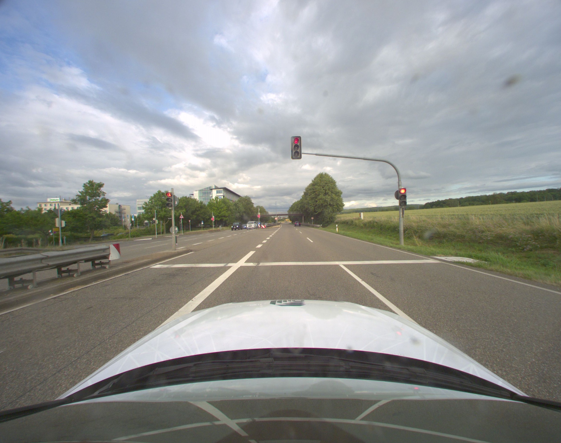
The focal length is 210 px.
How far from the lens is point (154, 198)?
51.6 meters

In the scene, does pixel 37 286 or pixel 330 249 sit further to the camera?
pixel 330 249

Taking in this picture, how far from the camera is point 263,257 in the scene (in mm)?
9083

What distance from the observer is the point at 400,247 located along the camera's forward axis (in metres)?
11.1

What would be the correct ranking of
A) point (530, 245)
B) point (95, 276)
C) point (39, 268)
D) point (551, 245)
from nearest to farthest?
point (39, 268)
point (95, 276)
point (551, 245)
point (530, 245)

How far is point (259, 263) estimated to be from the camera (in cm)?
772

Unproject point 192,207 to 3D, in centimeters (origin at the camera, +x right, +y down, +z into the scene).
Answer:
(-2584, -345, 5882)

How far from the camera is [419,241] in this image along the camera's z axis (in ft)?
42.6

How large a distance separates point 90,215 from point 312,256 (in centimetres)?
5255

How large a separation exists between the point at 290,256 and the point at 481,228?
34.7 feet

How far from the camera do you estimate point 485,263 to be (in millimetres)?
6720

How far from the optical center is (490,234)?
412 inches

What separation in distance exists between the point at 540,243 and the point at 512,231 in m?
1.39

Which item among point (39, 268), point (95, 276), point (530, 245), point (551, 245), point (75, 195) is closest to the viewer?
point (39, 268)

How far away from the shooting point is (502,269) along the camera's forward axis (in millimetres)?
5985

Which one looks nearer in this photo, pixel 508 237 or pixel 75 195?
pixel 508 237

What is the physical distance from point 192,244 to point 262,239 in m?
5.80

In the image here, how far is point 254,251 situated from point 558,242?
12362mm

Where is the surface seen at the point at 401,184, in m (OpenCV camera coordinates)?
(7.20, -2.15, 12.86)

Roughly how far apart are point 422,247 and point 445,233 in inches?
173

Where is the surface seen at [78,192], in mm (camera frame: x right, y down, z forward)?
(-44289, -5969, 45127)

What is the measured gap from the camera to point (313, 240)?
16503mm

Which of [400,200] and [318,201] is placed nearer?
[400,200]
